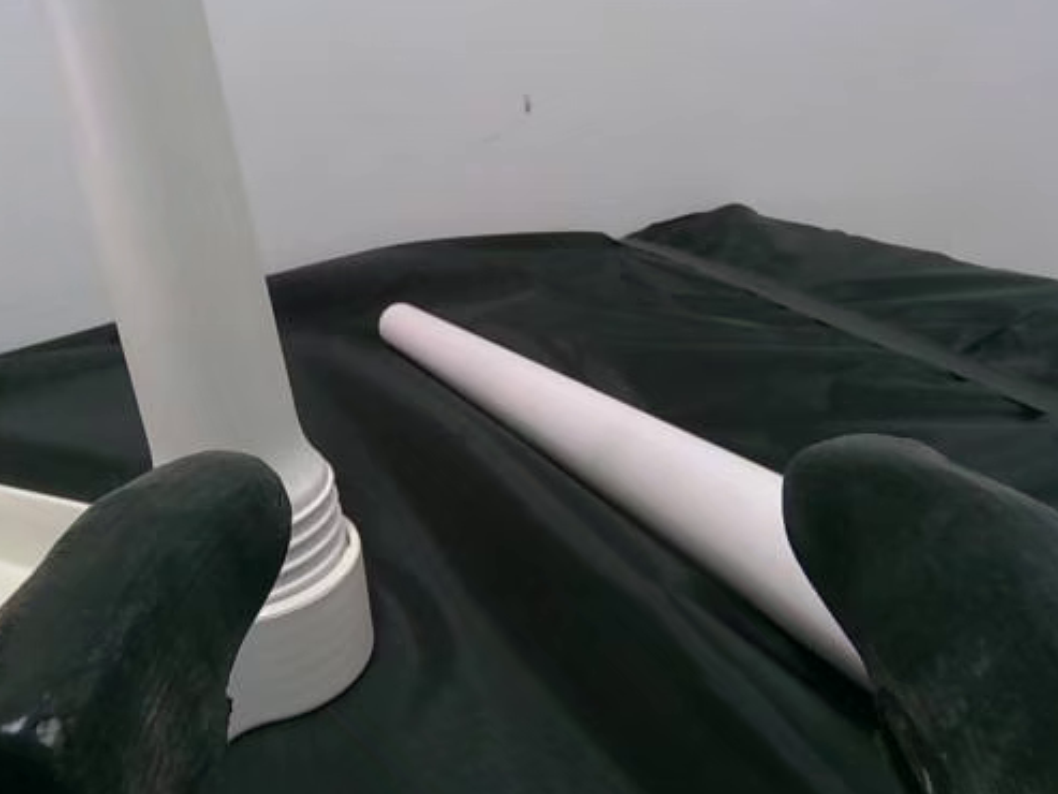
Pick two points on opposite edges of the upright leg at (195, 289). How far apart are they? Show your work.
Real size ≈ 3.9 cm
Opposite edges: (114, 313), (262, 271)
Size in pixels = √((262 - 114)² + (313 - 271)²) = 154 px
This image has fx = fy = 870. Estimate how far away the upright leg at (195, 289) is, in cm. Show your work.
Depth = focal length · real size / size in pixels = 870 · 3.9 / 154 = 22.0 cm
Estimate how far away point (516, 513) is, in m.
0.328
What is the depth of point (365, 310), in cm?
60.6
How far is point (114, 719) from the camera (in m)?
0.062
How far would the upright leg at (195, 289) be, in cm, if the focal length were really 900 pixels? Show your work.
Depth = focal length · real size / size in pixels = 900 · 3.9 / 154 = 22.8 cm
